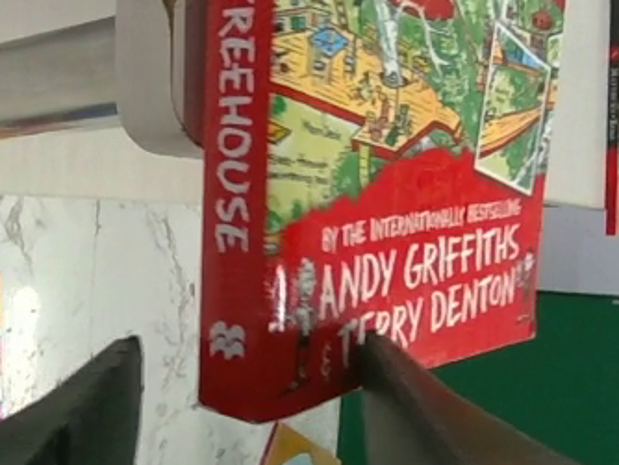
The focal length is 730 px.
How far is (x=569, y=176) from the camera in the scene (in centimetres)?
34.8

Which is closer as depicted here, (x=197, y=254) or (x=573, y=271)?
(x=197, y=254)

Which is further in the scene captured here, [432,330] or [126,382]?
[432,330]

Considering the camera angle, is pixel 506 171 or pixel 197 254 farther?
pixel 197 254

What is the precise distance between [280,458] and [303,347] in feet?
2.142

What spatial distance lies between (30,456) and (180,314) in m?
0.554

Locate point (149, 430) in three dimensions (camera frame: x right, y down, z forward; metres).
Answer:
(-0.136, 0.167, 0.599)

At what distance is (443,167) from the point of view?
0.174 m

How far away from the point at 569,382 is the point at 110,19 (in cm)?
64.9

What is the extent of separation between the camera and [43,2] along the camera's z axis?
434 millimetres

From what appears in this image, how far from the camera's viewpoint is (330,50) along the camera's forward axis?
13.6 centimetres

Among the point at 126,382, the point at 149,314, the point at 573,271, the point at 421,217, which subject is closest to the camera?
the point at 126,382

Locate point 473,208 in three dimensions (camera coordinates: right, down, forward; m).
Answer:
(0.041, -0.006, 0.188)

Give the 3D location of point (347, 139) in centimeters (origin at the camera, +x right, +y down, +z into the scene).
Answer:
(0.7, -1.8, 14.1)

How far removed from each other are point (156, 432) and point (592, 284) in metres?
0.573

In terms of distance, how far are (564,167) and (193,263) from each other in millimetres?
376

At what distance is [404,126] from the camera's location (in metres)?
0.158

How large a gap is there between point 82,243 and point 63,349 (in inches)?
3.15

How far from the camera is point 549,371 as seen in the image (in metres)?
0.714

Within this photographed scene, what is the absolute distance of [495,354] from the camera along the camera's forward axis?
2.440 ft

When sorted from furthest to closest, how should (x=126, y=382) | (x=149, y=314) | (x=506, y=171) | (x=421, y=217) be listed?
(x=149, y=314) → (x=506, y=171) → (x=421, y=217) → (x=126, y=382)

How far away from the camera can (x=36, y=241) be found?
1.652 ft

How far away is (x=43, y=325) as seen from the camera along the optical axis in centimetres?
50.9
